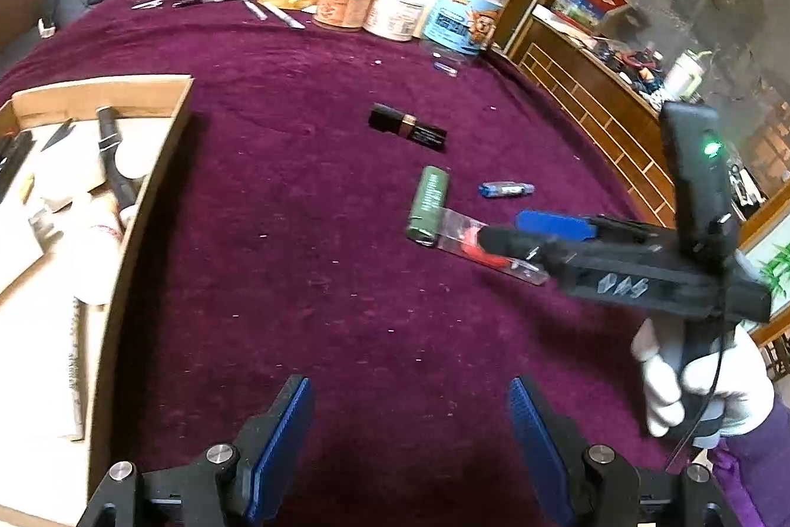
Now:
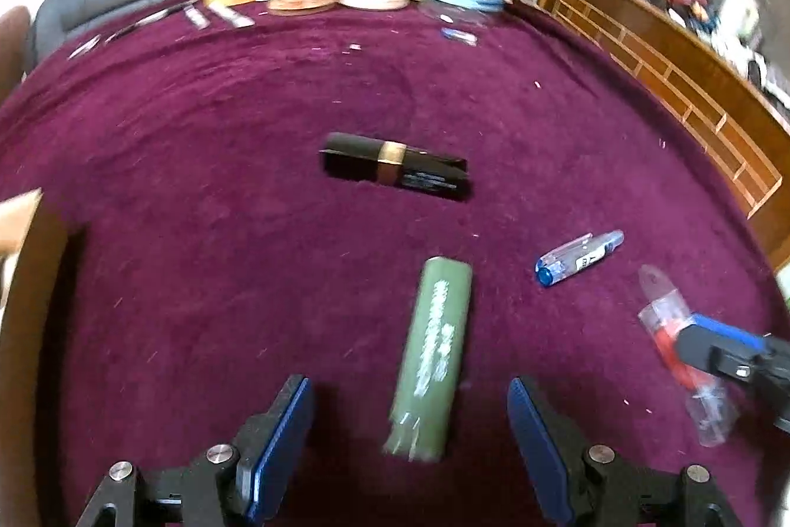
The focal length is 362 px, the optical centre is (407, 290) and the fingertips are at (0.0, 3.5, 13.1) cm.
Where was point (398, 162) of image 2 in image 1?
[412, 124]
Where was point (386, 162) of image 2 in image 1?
[406, 123]
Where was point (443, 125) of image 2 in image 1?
[432, 118]
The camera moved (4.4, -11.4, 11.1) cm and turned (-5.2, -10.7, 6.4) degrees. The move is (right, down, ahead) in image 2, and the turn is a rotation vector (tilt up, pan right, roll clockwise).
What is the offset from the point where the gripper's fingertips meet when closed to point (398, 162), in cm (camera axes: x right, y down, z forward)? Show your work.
Same point in image 1: (412, 124)
Lens distortion: too large to triangulate
Depth by eye ≈ 16.7 cm
Right of the camera ≈ -0.4 cm
Down from the camera ≈ -6.1 cm
Offset = (right, down, depth) − fingertips = (-0.4, -6.1, 16.7) − (0.0, 3.5, 13.1) = (-0.4, -9.6, 3.6) cm
Between the fingers? no
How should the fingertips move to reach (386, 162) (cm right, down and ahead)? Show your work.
Same point in image 1: (406, 123)
Lens distortion: too large to triangulate
Depth by eye ≈ 16.7 cm
Right of the camera ≈ -1.0 cm
Down from the camera ≈ -6.2 cm
Offset = (right, down, depth) − fingertips = (-1.0, -6.2, 16.7) − (0.0, 3.5, 13.1) = (-1.0, -9.7, 3.6) cm
Between the fingers? no
